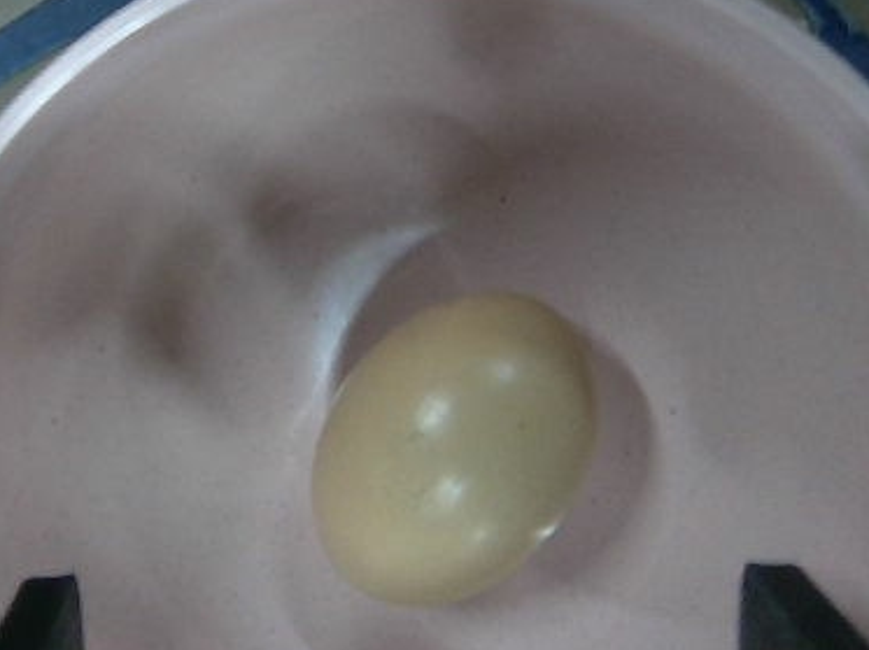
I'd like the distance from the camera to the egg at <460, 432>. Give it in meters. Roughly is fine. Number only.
0.17
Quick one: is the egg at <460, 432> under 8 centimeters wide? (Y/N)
Y
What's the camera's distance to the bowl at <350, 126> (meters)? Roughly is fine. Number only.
0.18
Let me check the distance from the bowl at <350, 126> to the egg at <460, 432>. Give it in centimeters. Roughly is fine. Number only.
5
